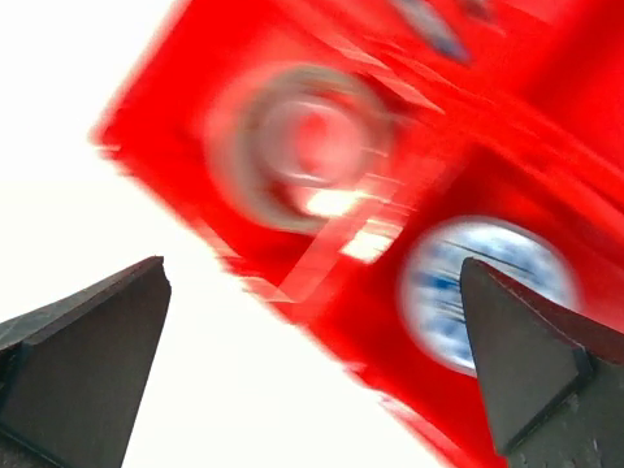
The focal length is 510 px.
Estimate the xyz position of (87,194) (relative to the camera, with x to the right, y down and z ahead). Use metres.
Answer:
(-0.151, -0.027, 0.347)

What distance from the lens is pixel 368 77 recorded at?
23.7 centimetres

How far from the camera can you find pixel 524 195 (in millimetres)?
257

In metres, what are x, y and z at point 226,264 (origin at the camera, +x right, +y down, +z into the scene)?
(-0.038, 0.014, 0.232)

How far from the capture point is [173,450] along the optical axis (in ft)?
1.092

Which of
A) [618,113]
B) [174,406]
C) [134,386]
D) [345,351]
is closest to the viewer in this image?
[134,386]

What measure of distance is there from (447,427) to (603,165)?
11.9 centimetres

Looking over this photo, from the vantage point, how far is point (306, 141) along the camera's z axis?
0.285 m

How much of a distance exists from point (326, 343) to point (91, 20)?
276mm

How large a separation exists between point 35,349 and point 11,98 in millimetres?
345

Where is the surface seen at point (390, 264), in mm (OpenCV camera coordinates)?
(33, 13, 216)

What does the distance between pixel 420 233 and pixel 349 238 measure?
0.098 feet

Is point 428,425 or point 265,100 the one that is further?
point 265,100

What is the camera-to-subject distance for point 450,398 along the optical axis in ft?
0.702

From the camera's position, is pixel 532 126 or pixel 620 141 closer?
pixel 532 126

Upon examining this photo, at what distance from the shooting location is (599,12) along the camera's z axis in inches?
9.32

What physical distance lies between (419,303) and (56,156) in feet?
0.902

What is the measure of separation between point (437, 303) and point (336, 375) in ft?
0.364

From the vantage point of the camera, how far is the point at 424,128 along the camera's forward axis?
0.659 ft

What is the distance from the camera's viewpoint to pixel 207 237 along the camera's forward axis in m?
0.234

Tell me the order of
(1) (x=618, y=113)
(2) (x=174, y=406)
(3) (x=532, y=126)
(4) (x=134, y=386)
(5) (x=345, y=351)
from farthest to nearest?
(2) (x=174, y=406) → (1) (x=618, y=113) → (5) (x=345, y=351) → (3) (x=532, y=126) → (4) (x=134, y=386)

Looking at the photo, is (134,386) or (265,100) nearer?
(134,386)

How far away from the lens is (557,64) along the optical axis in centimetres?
24.2
